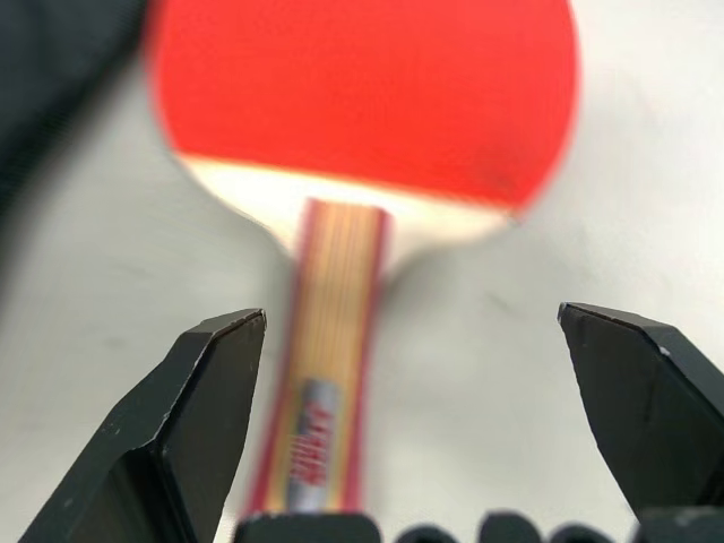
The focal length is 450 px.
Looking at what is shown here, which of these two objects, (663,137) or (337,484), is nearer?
(337,484)

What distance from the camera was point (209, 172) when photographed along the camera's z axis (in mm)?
143

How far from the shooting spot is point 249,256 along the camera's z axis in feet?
0.486

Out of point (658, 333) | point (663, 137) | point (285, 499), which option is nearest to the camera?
point (658, 333)

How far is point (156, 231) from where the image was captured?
147mm

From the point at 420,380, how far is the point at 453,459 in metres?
0.025

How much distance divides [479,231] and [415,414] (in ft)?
0.207

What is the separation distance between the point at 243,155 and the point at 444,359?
3.61 inches

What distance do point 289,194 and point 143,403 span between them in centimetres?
9.3

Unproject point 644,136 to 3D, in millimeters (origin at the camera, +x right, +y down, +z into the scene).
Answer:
(112, -53, 172)

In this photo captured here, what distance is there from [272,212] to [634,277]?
129 millimetres

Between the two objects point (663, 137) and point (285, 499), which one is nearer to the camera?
point (285, 499)

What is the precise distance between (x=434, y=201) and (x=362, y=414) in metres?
0.071

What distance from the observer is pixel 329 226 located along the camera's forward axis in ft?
0.472

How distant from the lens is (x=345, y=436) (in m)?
0.126

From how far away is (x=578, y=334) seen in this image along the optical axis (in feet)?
0.317

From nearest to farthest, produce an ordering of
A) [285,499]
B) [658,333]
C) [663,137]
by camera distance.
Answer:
[658,333]
[285,499]
[663,137]

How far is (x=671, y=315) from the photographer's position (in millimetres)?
156

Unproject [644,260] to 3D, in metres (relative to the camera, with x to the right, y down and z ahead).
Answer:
(0.104, -0.004, 0.160)

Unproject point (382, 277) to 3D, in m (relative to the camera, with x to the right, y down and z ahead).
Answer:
(0.009, 0.002, 0.144)

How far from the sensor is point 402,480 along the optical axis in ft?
0.436

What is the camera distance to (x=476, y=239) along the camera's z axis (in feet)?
0.511
